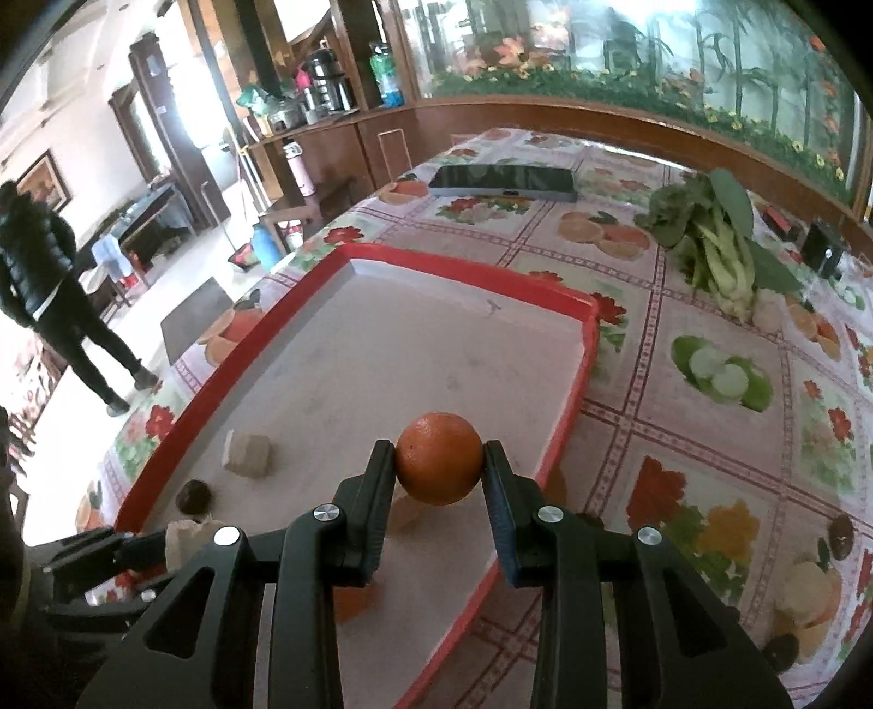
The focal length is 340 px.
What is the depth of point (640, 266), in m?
0.224
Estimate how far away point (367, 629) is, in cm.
11.3
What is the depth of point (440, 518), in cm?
14.3
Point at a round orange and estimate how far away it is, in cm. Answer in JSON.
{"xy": [440, 465], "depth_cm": 10.4}
